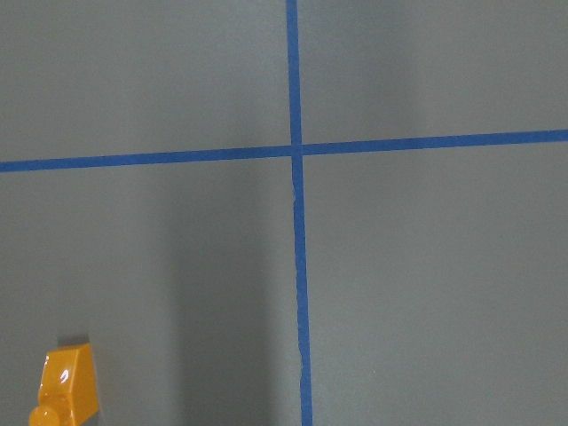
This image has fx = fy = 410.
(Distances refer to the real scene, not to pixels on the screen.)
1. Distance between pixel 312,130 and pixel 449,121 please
12.2 cm
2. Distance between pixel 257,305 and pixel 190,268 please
7.1 cm
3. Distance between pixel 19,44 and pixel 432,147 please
40.6 cm
